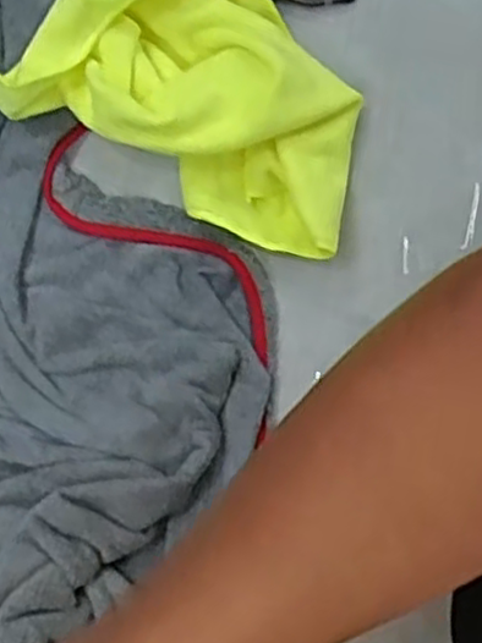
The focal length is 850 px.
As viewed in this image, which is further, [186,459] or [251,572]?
[186,459]

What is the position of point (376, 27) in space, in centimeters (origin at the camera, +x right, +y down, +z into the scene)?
(10.1, -22.0, 61.7)

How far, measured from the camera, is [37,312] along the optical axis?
0.613 metres

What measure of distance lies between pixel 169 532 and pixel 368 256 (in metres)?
0.229

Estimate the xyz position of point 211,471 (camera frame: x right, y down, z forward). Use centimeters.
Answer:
(-2.0, 9.9, 57.8)

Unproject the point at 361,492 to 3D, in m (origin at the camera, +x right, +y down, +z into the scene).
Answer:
(0.037, 0.052, 0.263)

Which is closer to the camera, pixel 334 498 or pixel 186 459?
pixel 334 498

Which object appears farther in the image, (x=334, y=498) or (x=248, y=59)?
(x=248, y=59)

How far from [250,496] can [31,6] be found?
497mm

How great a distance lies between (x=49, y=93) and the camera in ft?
1.925

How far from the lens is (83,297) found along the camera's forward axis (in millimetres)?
612

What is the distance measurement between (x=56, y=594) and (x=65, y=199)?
0.268 meters

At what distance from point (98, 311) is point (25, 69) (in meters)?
0.179

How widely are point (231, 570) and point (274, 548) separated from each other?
0.046 feet

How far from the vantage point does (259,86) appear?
574 millimetres

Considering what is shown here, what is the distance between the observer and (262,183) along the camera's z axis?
1.975 ft

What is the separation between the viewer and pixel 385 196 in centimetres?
60.2

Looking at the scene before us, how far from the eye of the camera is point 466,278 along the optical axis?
0.945ft

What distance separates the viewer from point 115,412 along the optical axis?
595 millimetres

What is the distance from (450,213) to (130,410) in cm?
26.2

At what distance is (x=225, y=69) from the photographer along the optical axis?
0.584 metres
